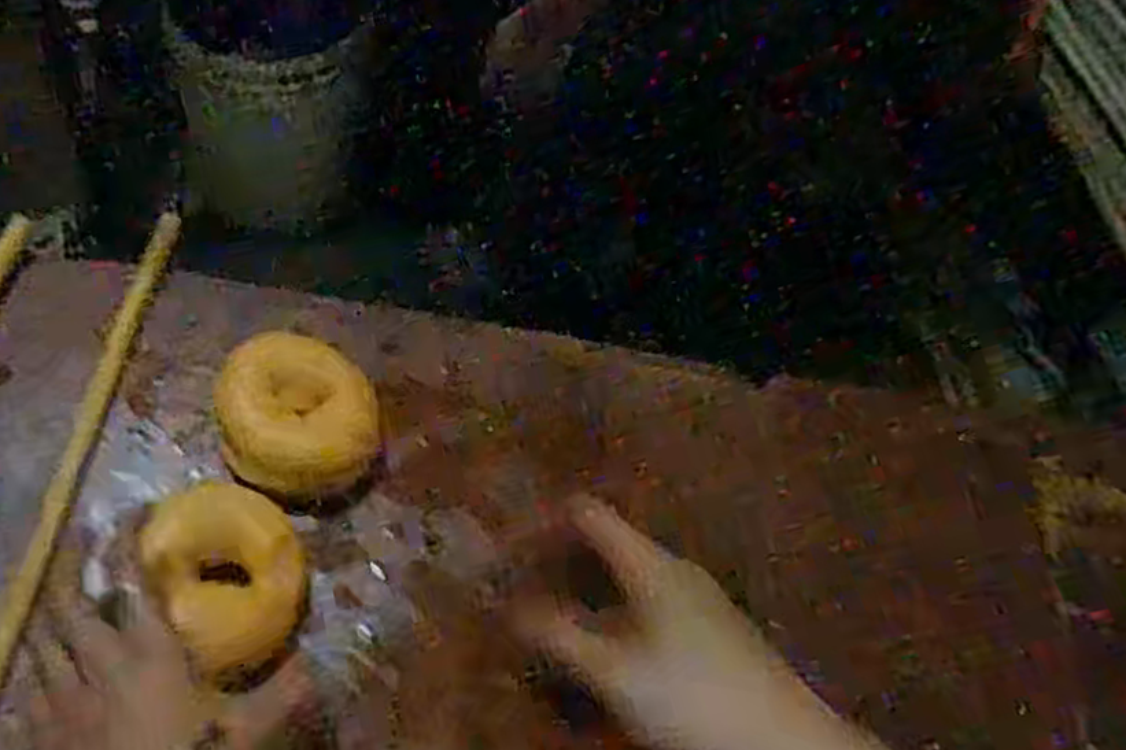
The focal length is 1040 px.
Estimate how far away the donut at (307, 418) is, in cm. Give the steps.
Opposite edges: (296, 332), (296, 504)
Physical span ≈ 9.9 cm
Span in the image = 504 - 332 = 172 px
Depth = focal length · physical span / span in the image = 1040 · 9.9 / 172 = 59.9 cm
